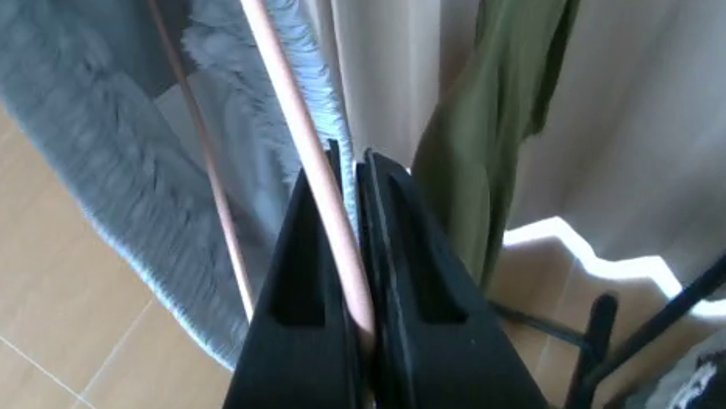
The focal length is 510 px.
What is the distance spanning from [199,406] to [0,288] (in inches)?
24.65

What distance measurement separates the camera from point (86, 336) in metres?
1.112

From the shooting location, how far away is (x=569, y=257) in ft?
3.709

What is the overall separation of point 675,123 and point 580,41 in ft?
0.593

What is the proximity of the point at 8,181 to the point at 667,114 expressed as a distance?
1.545 m

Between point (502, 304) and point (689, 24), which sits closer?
point (689, 24)

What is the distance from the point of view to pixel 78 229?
1.258m

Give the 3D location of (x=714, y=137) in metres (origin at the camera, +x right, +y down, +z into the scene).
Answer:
(0.453, -0.087, 0.697)

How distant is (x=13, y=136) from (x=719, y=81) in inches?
65.33

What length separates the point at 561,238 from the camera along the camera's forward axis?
113.4 centimetres

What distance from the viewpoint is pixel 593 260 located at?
3.645 ft

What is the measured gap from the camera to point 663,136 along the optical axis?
0.735m

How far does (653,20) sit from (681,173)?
288 millimetres

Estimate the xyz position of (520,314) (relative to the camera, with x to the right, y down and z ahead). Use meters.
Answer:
(0.316, 0.224, 1.073)

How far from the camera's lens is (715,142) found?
27.69 inches

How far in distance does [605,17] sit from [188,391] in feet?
3.215

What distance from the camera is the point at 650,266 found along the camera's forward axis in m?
1.052

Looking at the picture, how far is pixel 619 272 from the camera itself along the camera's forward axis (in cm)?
109.0

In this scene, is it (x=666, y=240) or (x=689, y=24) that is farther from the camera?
(x=666, y=240)

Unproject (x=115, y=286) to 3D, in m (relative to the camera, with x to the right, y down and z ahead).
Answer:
(-0.591, 0.198, 1.169)
